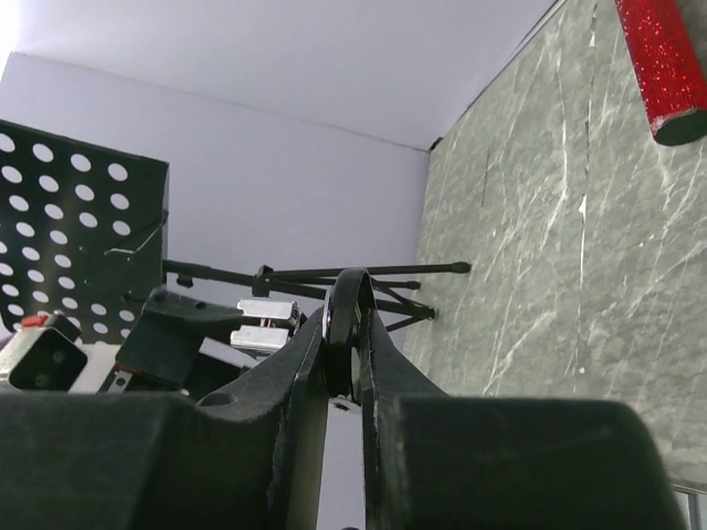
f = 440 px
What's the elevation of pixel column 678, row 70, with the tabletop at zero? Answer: 0.031 m
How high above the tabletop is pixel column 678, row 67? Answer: 0.031 m
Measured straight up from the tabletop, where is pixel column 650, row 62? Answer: 0.035 m
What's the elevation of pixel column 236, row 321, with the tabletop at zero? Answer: 0.304 m
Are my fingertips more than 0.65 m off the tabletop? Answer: No
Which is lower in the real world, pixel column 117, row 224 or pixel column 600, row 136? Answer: Pixel column 600, row 136
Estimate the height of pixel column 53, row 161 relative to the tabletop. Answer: 0.566 m
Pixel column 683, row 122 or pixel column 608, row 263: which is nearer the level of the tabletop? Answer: Pixel column 608, row 263
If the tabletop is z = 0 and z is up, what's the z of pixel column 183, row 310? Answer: 0.343 m
